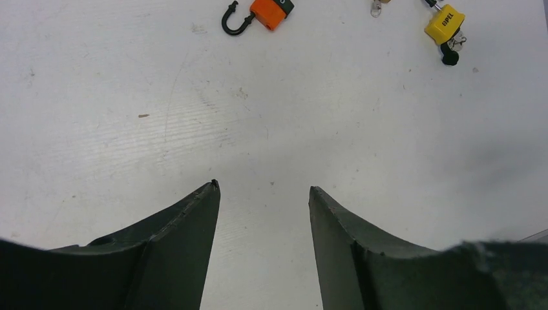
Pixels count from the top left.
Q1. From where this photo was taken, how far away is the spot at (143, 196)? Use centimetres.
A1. 34.4

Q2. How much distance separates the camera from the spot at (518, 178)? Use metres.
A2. 0.497

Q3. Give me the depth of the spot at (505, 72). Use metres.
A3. 0.483

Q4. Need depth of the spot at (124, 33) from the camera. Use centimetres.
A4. 33.4

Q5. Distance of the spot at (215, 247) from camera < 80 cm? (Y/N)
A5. Y

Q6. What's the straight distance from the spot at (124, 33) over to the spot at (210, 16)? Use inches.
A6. 4.2

